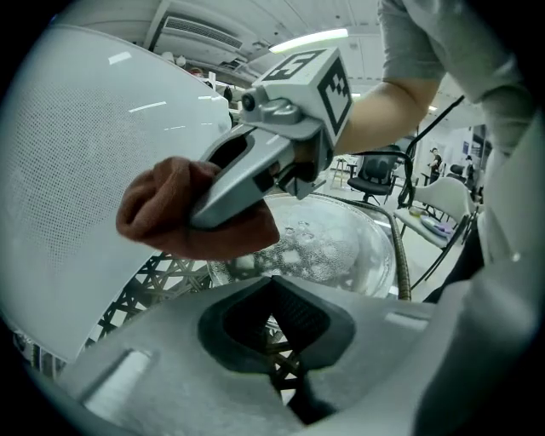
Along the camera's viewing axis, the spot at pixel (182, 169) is 9.4 cm out.
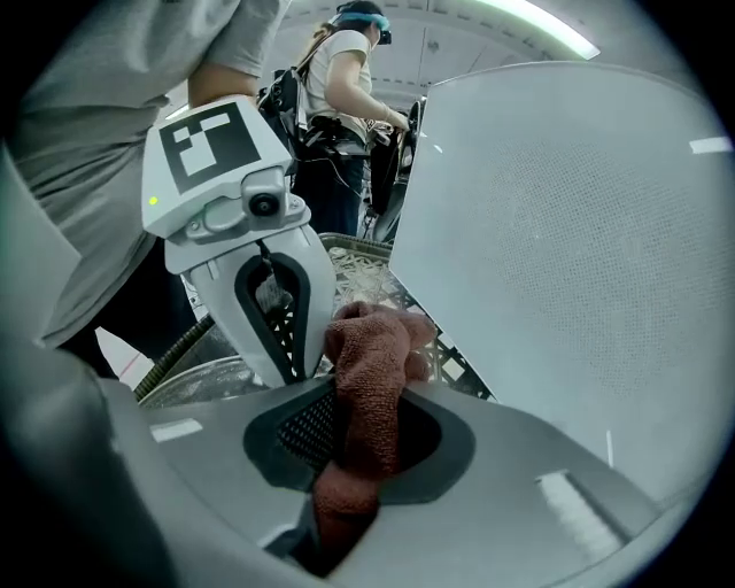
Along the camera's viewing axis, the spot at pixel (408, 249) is 21.6 cm out.
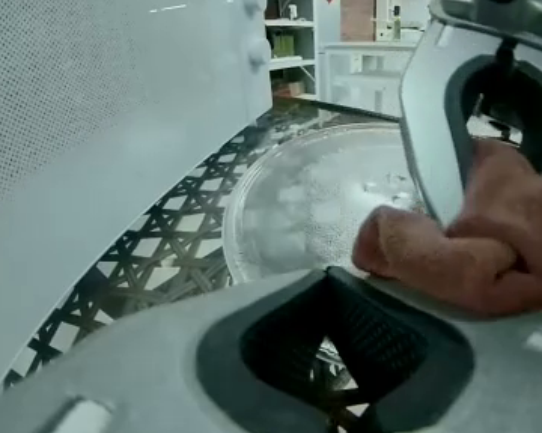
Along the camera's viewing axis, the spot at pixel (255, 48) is 25.4 cm out.
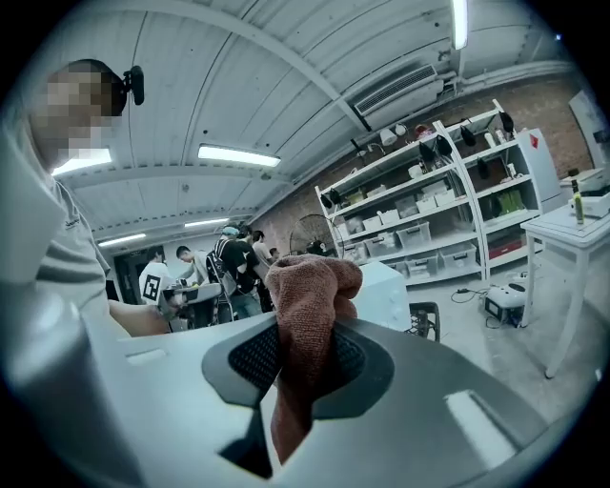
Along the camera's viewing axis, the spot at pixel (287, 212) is 372.9 cm out.
